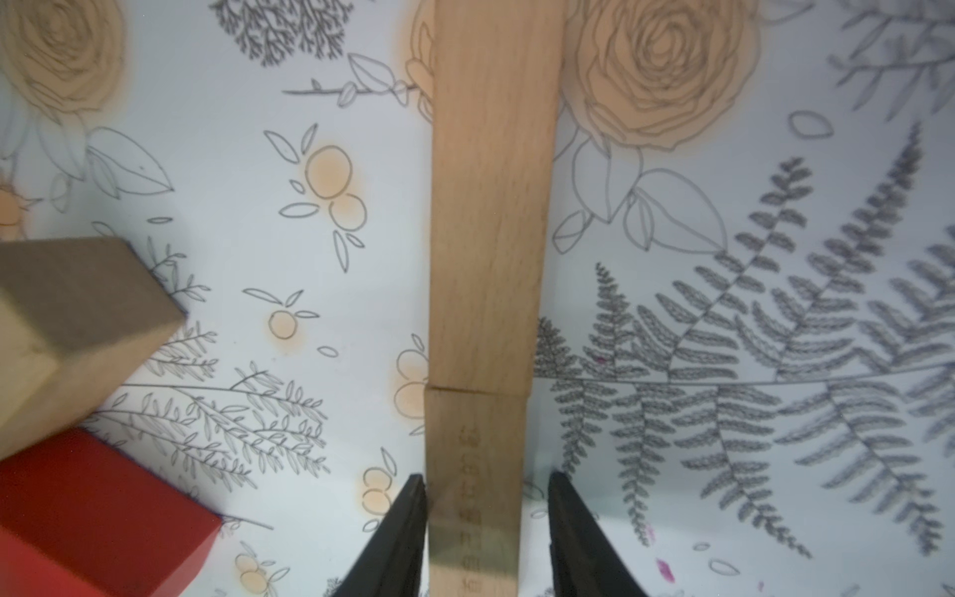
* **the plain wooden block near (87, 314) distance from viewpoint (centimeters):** 8
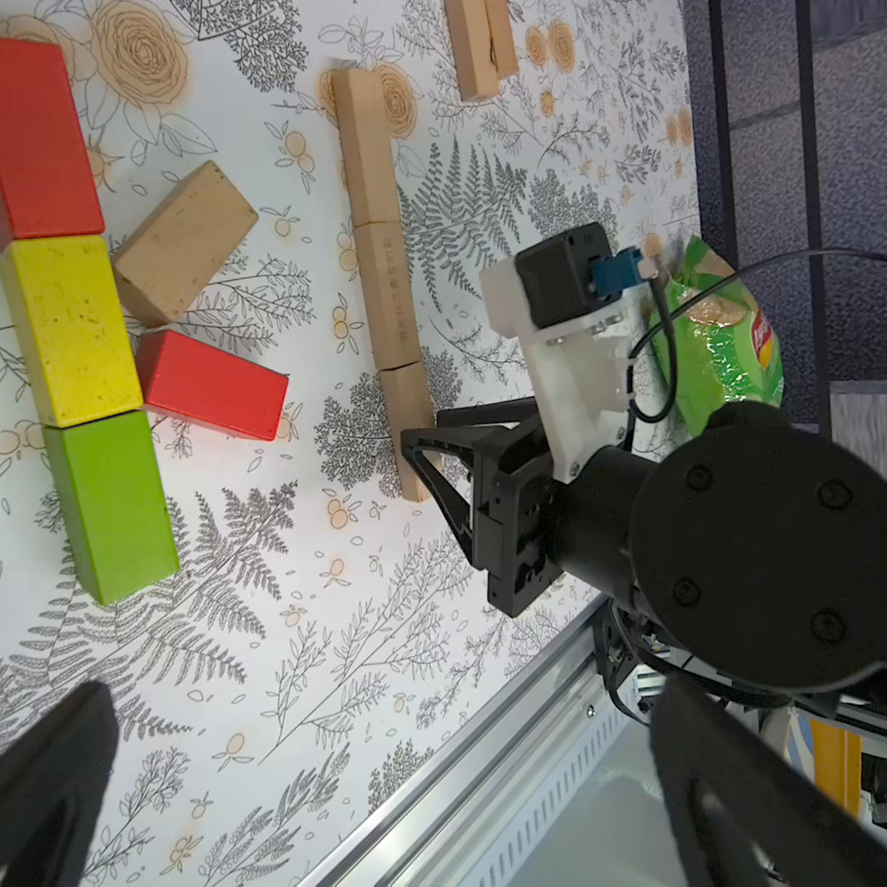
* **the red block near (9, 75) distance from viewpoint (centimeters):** 18
